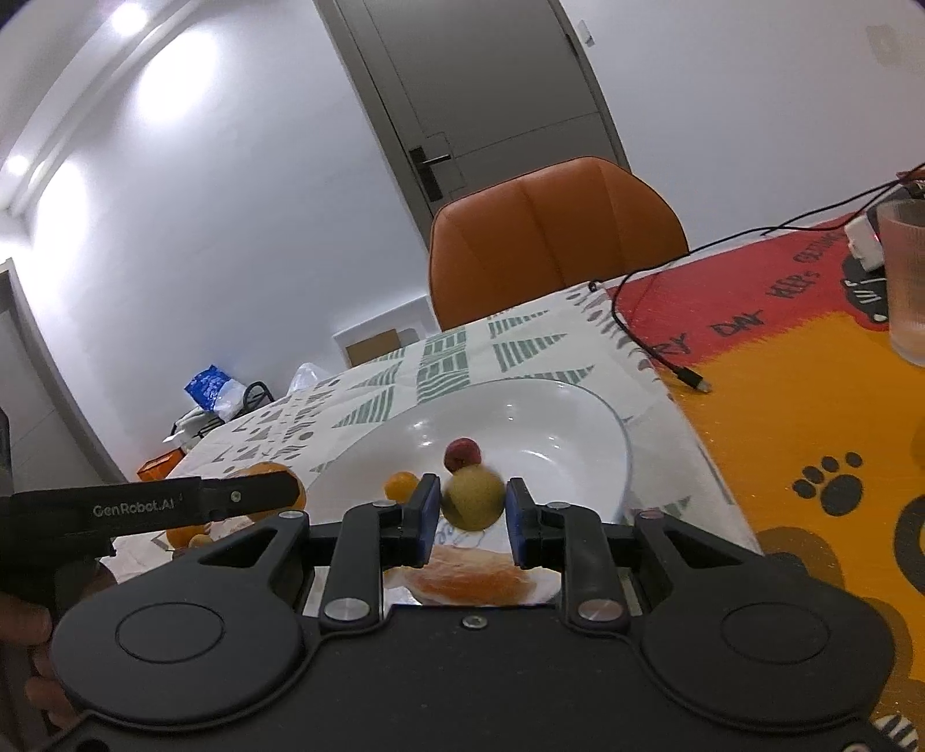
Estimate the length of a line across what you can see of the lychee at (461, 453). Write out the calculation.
True size ≈ 2.3 cm
Opposite edges: (444, 460), (478, 447)
Size in the image = sqrt((478 - 444)^2 + (460 - 447)^2) = 36 px
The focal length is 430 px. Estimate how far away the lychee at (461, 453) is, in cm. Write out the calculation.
Distance from the camera = focal length * true size / size in the image = 430 * 2.3 / 36 = 27.5 cm
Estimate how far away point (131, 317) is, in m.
1.742
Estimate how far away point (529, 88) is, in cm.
136.0
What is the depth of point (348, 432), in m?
0.404
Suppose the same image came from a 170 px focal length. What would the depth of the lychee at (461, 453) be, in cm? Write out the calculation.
Distance from the camera = focal length * true size / size in the image = 170 * 2.3 / 36 = 10.9 cm
